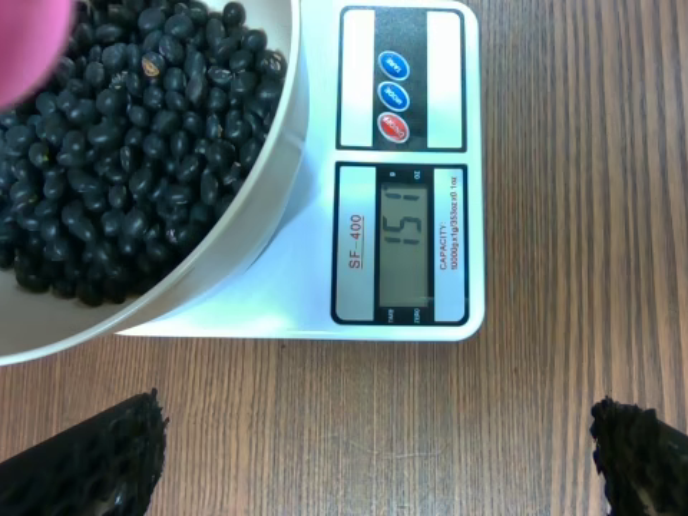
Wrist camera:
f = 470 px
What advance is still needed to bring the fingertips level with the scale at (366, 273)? Approximately 9.8 centimetres.
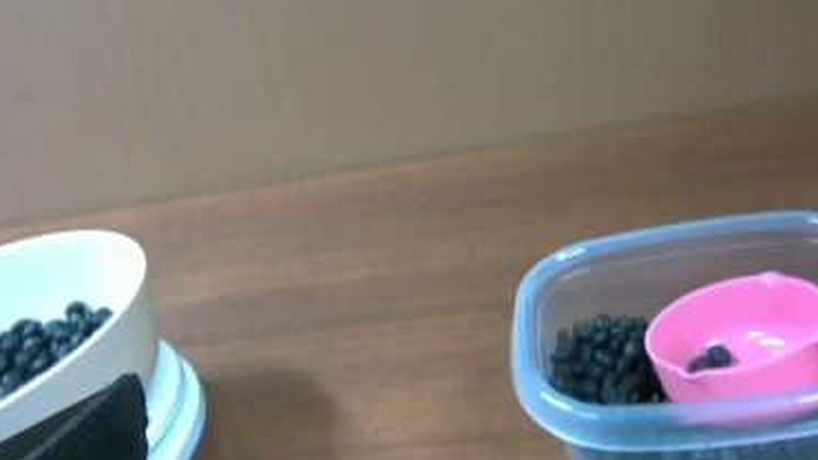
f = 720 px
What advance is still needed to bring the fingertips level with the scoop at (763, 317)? Approximately 18.5 centimetres.
